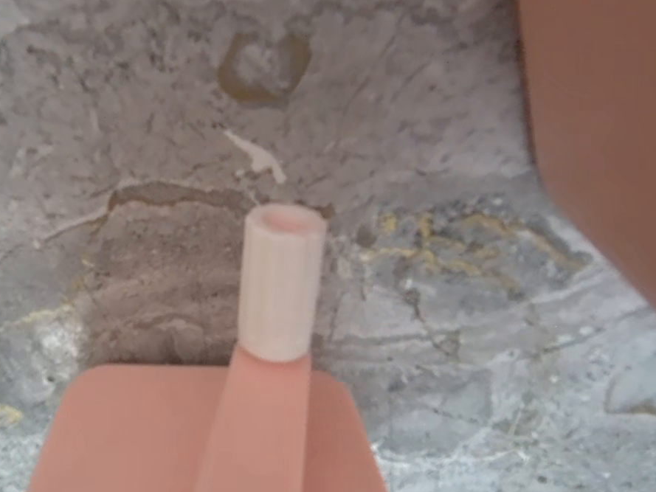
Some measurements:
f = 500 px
The estimated depth of the table @ (x=66, y=83) from the camera is 2.9 inches.
From the lens, the spot at (x=88, y=94) is about 3.0 inches away.
The table @ (x=66, y=83) lies at a distance from the spot at (x=71, y=195) of about 0.7 inches.
Looking through the camera, the spot at (x=71, y=195) is about 3.2 inches away.
distance from the spot at (x=607, y=366) to the spot at (x=24, y=381) is roughly 4.8 inches
Looking through the camera, the spot at (x=119, y=80) is about 3.0 inches away.
Of the spot at (x=24, y=381) and the spot at (x=607, y=366), the shallower in depth is the spot at (x=24, y=381).
